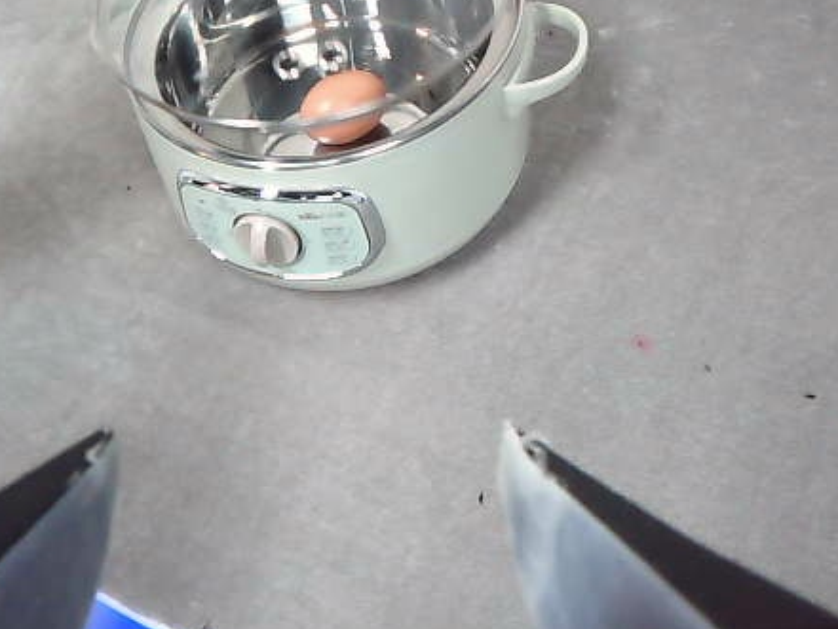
Answer right or left: which side of the gripper is the egg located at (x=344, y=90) on in the image? right
So if the knob located at (x=268, y=240) were to go to where the egg located at (x=344, y=90) is, what's that move in the camera's left/right, up/down and forward/back? Answer in centimeters. Count right and down and forward as positive. +4.4, -9.8, +6.5
